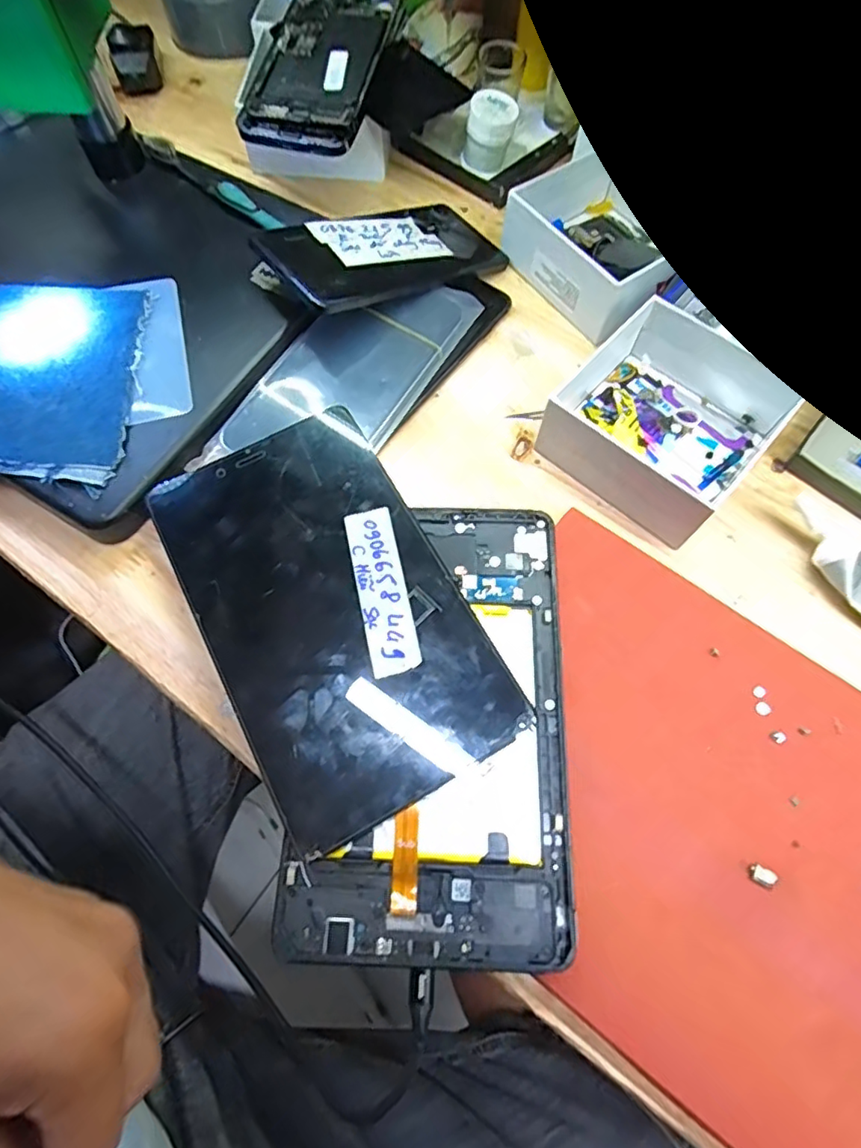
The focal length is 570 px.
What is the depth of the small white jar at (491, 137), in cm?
41.2
